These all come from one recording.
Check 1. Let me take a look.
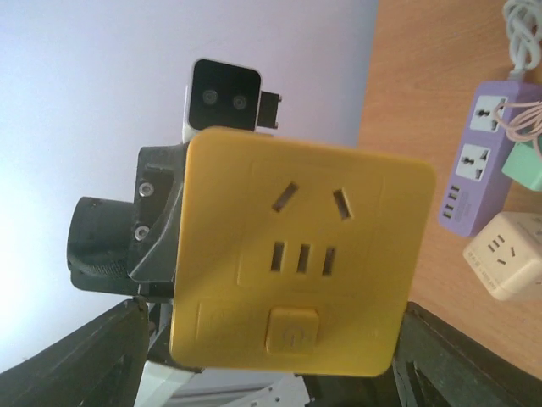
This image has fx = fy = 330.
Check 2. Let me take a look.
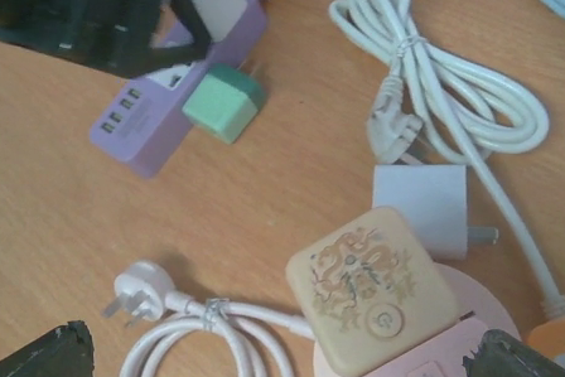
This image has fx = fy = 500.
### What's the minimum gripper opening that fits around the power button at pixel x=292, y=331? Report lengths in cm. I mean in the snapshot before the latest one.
1.2 cm

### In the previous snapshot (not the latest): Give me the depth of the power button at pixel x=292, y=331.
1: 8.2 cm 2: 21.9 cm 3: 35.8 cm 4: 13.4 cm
1

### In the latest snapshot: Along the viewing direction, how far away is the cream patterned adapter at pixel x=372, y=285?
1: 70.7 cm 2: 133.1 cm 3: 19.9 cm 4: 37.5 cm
3

